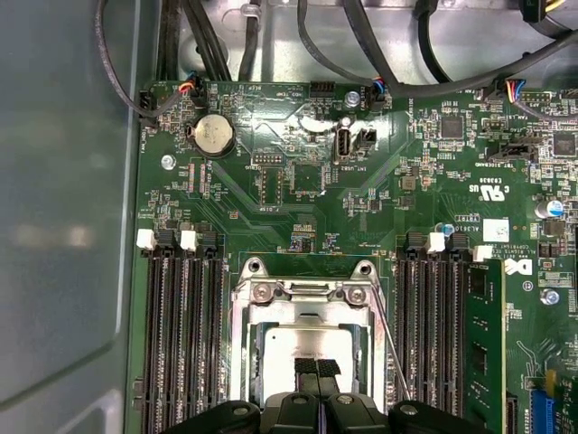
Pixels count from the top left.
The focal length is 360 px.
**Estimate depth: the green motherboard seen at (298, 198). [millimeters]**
183 millimeters

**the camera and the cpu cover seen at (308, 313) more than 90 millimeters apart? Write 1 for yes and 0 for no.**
1

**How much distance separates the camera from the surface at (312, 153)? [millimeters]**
185 millimeters

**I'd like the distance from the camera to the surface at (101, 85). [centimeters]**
15.5 centimeters

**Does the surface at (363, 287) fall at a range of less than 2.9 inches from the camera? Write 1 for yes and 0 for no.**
0

